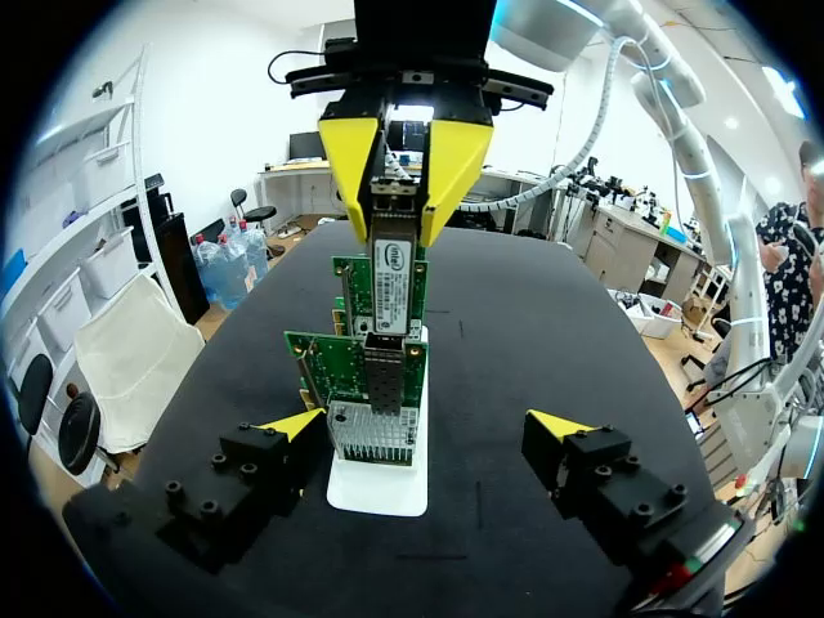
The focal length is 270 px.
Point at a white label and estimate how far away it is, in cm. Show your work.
Pixel: (393, 254)
Endpoints: (373, 286), (408, 288)
Apparent size = sqrt((408 - 373)**2 + (288 - 286)**2) = 35 px
Physical size ~ 1.3 cm
Distance from the camera = focal length * physical size / apparent size = 270 * 1.3 / 35 = 10.0 cm
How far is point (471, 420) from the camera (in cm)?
25.0
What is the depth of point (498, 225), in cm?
270.7
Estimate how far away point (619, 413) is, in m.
0.252
